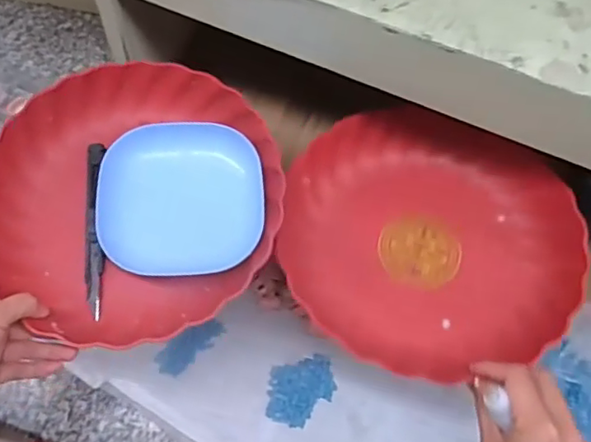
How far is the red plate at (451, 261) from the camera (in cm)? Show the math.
Edges: (275, 244), (588, 244)
Real size: about 26.9 cm
Size in the image = 588 - 275 = 313 px
Focal length: about 580 px
Distance = focal length * real size / size in the image = 580 * 26.9 / 313 = 49.8 cm
